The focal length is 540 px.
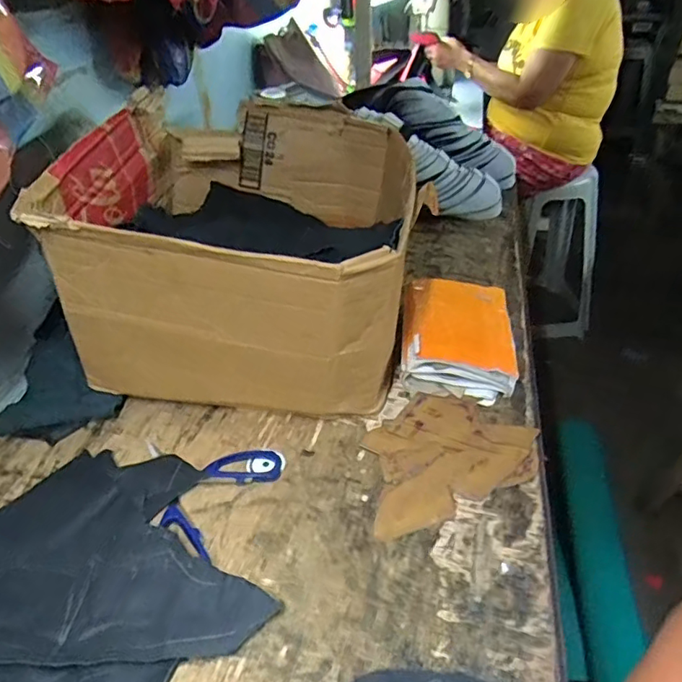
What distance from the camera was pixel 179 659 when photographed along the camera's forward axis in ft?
1.360

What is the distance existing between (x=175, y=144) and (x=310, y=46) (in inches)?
28.23

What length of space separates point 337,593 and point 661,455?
118.1 centimetres

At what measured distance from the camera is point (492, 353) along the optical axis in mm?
660

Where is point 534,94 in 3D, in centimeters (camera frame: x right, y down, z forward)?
(53.3, -67.7, 149.0)

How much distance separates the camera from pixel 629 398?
1.739 m

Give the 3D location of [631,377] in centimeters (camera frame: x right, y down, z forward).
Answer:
(96.4, 12.0, 177.7)

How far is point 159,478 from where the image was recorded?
559 mm

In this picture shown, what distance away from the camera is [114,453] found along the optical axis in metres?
0.602

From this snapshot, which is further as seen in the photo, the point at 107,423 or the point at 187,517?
the point at 107,423

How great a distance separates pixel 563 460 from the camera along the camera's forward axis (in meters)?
1.392

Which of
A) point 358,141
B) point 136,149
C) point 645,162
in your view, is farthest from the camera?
point 645,162

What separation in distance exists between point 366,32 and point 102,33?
78.0 centimetres

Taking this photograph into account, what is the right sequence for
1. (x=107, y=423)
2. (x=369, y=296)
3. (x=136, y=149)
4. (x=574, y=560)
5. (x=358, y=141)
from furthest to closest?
(x=574, y=560), (x=358, y=141), (x=136, y=149), (x=107, y=423), (x=369, y=296)

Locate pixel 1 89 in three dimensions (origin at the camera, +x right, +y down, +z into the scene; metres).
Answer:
(-0.287, -0.213, 0.470)

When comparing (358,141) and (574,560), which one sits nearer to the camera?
(358,141)

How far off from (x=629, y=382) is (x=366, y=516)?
5.107 feet

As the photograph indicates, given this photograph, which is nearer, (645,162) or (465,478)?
(465,478)

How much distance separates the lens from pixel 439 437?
59.2 centimetres

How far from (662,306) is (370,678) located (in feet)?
5.974

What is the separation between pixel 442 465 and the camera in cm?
56.0

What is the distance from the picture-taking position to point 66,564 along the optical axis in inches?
18.80

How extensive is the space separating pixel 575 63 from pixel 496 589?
143.8 cm
